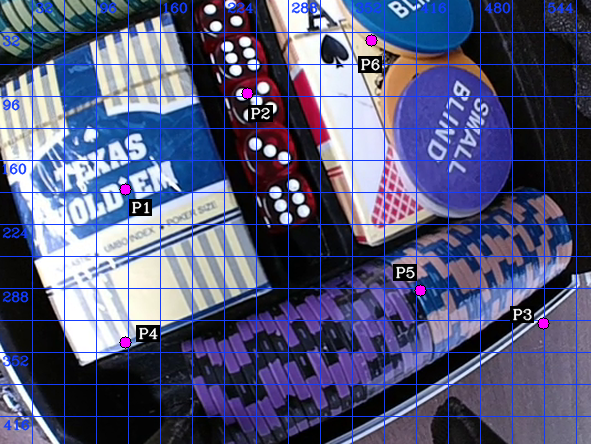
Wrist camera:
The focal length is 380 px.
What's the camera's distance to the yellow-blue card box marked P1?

98 millimetres

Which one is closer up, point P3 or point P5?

Point P5

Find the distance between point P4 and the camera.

99 millimetres

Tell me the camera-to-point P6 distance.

106 millimetres

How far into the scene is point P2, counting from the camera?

110 millimetres

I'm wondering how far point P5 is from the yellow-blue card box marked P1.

88 millimetres

